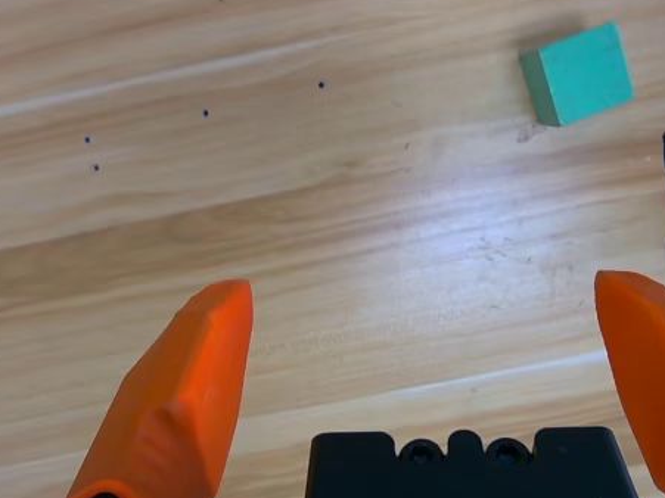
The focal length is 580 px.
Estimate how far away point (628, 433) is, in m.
0.39
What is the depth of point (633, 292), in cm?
12.2
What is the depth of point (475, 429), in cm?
38.5
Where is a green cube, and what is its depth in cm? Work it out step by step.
Location: (575, 75)
Edge pixels: (566, 39), (591, 114)
Span in the image = √((591 - 566)² + (114 - 39)²) = 79 px
Physical span ≈ 3.9 cm
Depth = focal length · physical span / span in the image = 580 · 3.9 / 79 = 28.6 cm
